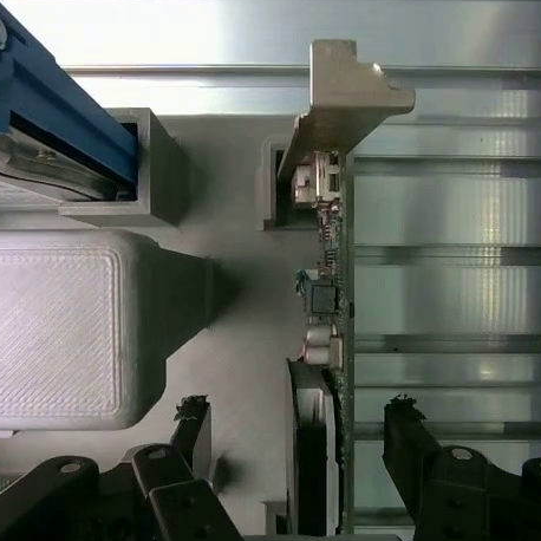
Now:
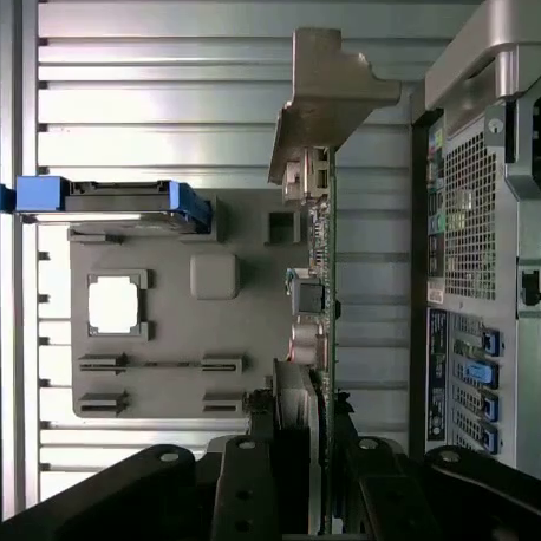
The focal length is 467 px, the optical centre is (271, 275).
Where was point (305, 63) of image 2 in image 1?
moved
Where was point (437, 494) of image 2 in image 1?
on the gripper
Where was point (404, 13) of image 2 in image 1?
out of view
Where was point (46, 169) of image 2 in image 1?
out of view
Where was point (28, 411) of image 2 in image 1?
out of view
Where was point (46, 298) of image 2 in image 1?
out of view
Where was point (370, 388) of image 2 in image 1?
hidden
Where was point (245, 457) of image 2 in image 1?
on the gripper
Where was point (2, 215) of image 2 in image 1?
out of view
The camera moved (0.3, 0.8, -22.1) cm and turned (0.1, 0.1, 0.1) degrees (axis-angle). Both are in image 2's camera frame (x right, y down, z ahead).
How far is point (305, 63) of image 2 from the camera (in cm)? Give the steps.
Match in image 1: it moved, so can't triangulate
Depth by eye ≈ 10.6 cm
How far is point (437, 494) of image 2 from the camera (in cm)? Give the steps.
Match in image 1: it moves with the camera, so can't triangulate
Depth by eye ≈ 9.9 cm
